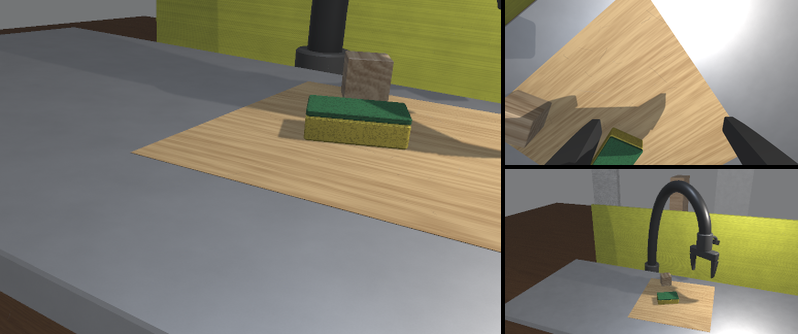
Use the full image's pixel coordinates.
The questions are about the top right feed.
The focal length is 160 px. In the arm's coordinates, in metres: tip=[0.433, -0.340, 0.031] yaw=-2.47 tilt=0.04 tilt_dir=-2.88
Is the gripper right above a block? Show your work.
Block: pixel (524, 117)
Going straight down, the gripper lands at: (653, 76)
Offset right in the image ~ -0.177 m
Offset up in the image ~ -0.036 m
Image right, in the arm's axes = (cos(yaw), sin(yaw)) = (cos(-2.47), sin(-2.47)) = (-0.783, -0.622)
Image up, in the arm's axes = (-sin(yaw), cos(yaw)) = (0.622, -0.783)
Move = offset right * image right + offset up * image up = -0.177 * (-0.783, -0.622) + (-0.036) * (0.622, -0.783) = (0.116, 0.138) m
New position = tip + move = (0.433, -0.340) + (0.116, 0.138) = (0.549, -0.202) m
Distance to move = sqrt(0.116**2 + 0.138**2) = 0.180 m
Lined up (within 0.02 m)? 0.180 >= 0.02, so no
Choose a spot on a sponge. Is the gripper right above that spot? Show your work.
Sponge: pixel (618, 149)
Going straight down, the gripper lands at: (653, 76)
Offset right in the image ~ -0.060 m
Offset up in the image ~ -0.119 m
Image right, in the arm's axes = (cos(yaw), sin(yaw)) = (cos(-2.47), sin(-2.47)) = (-0.783, -0.622)
Image up, in the arm's axes = (-sin(yaw), cos(yaw)) = (0.622, -0.783)
Move = offset right * image right + offset up * image up = -0.060 * (-0.783, -0.622) + (-0.119) * (0.622, -0.783) = (-0.027, 0.130) m
New position = tip + move = (0.433, -0.340) + (-0.027, 0.130) = (0.406, -0.210) m
Distance to move = sqrt((-0.027)**2 + 0.130**2) = 0.133 m
Lined up (within 0.02 m)? 0.133 >= 0.02, so no
